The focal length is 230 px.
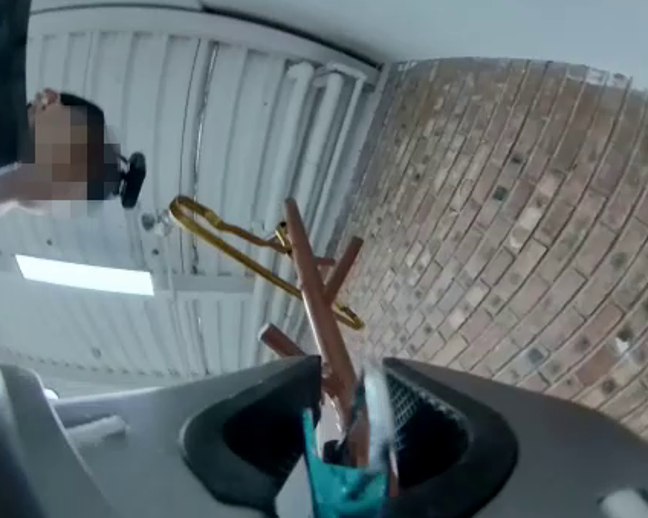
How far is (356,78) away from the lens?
95.3 cm

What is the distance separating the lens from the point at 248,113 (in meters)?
1.252

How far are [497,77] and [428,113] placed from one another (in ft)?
0.996

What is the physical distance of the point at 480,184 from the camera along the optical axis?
0.563m

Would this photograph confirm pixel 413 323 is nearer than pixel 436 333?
No

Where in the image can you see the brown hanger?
(338, 372)

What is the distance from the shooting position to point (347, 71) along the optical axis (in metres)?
0.917

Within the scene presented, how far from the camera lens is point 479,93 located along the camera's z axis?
21.12 inches

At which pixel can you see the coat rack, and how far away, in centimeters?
(312, 274), 31.5 centimeters

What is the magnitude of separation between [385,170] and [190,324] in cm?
232.3

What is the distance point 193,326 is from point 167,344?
1.586ft

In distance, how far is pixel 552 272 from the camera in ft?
1.251

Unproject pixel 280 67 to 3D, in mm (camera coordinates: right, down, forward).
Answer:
(-284, -1123, 1129)

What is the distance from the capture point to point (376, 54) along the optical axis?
923 mm

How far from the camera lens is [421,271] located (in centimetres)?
78.4

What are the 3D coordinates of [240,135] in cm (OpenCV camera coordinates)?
(-53.6, -76.9, 132.1)

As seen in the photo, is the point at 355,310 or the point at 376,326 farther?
the point at 355,310

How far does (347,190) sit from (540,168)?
1048mm

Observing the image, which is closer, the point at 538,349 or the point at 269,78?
the point at 538,349

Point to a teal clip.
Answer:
(330, 494)
